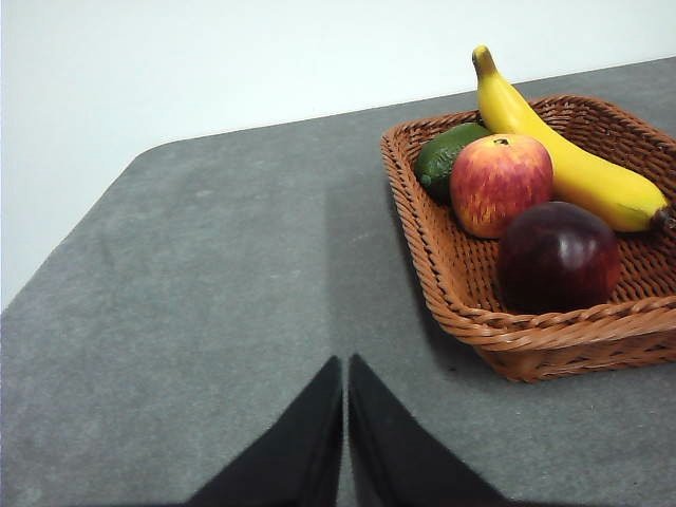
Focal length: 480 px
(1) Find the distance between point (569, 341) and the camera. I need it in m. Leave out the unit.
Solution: 0.199
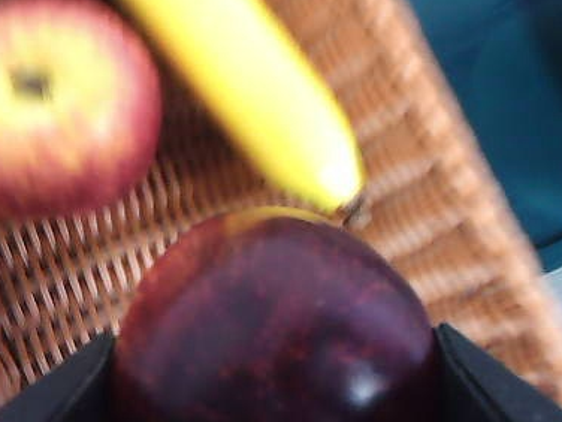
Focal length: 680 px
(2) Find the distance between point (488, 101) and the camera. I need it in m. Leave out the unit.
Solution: 0.287
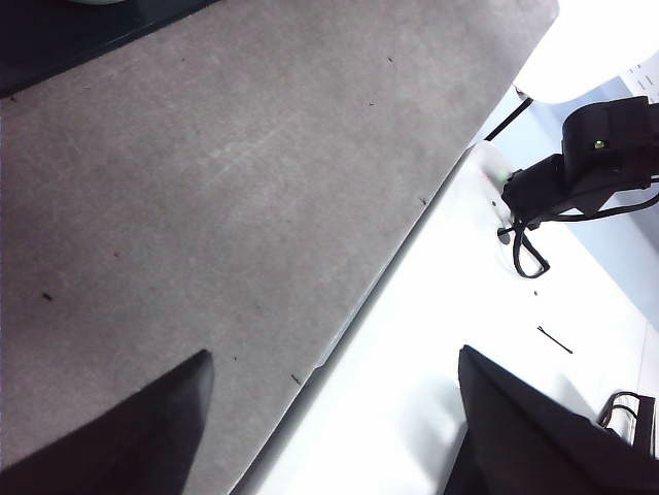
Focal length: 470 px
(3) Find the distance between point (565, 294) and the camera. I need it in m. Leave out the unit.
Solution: 0.534
